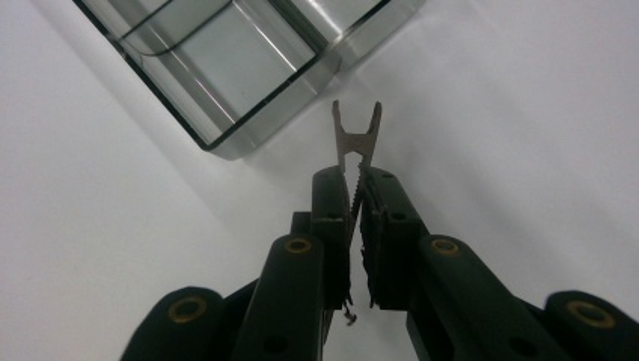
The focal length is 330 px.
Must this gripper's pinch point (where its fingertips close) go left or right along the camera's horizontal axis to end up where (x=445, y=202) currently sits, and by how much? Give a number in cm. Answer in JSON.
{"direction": "right", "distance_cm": 5.0}

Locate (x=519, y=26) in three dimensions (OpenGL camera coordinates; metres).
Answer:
(0.098, 0.076, -0.160)

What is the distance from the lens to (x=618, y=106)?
15.9 centimetres

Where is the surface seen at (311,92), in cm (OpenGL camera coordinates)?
(-0.3, 3.7, -13.7)

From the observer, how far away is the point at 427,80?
0.511 ft

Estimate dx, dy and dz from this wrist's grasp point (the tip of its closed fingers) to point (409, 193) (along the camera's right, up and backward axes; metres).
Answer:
(0.033, 0.000, -0.040)

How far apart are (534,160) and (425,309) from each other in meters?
0.124

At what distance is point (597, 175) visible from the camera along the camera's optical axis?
15.7 cm

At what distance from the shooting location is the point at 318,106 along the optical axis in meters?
0.152

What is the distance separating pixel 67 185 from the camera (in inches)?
5.76

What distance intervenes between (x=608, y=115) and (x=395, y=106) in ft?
0.345

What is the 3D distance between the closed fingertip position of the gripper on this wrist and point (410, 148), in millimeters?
57

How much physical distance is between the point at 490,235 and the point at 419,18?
10.9 centimetres

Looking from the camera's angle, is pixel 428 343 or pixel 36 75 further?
pixel 36 75

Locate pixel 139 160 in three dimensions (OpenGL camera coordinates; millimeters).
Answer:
(-82, 9, -148)

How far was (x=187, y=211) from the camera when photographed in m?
0.147

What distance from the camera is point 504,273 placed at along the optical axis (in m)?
0.152

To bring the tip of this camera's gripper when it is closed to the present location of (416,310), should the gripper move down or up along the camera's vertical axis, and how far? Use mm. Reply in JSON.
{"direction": "down", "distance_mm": 23}

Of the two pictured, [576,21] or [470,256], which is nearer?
[470,256]

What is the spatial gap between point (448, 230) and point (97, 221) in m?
0.160

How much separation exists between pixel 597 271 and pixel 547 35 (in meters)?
0.117

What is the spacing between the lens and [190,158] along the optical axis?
149 millimetres

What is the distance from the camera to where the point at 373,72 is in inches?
6.09

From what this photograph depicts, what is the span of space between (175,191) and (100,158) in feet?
0.123

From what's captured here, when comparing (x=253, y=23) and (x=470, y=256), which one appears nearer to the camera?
(x=470, y=256)
